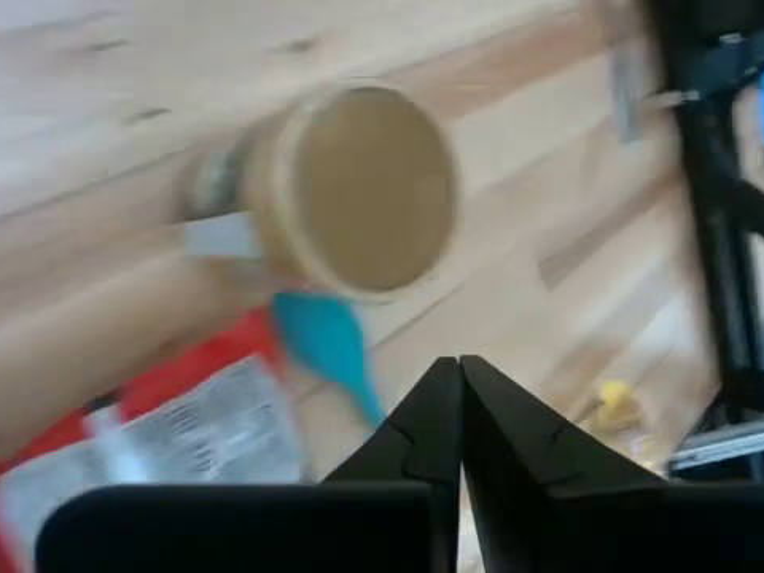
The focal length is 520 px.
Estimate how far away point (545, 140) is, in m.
0.343
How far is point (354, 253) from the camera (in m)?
0.133
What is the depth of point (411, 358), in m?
0.285
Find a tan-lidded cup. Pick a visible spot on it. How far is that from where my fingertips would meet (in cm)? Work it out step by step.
Where the fingertips would meet: at (465, 382), depth ≈ 11.0 cm
Tan-lidded cup: at (347, 190), depth ≈ 13.2 cm
Forward = object depth - fingertip depth = 13.2 - 11.0 = 2.2 cm
Right of the fingertips ≈ -2.8 cm
Down from the fingertips ≈ -4.5 cm
Total distance = √(forward² + right² + down²) = √(2.2² + (-2.8)² + (-4.5)²) = 5.7 cm
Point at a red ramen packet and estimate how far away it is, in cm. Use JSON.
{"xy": [196, 427], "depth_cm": 18.5}
